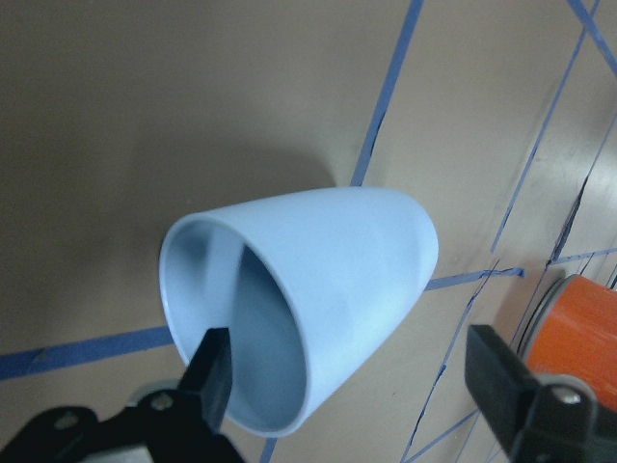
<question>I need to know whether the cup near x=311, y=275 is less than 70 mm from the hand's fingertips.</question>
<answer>Yes</answer>
